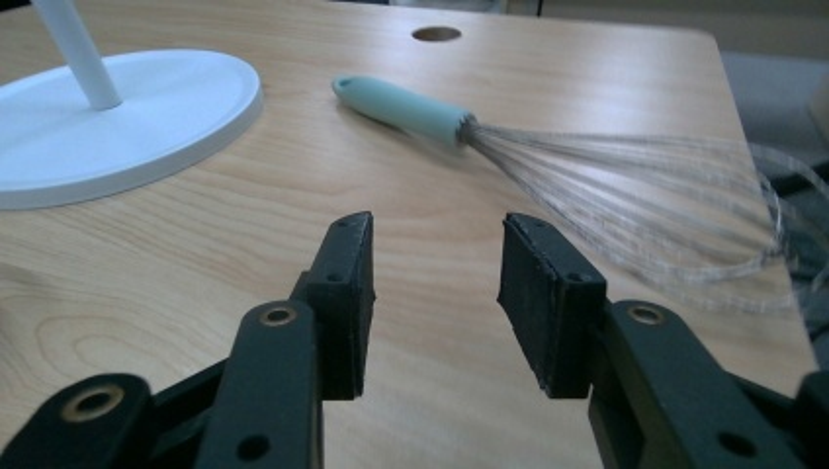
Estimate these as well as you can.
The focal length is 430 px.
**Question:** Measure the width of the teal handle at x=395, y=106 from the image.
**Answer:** 2.2 cm

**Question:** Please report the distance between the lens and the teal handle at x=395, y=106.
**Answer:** 25.9 cm

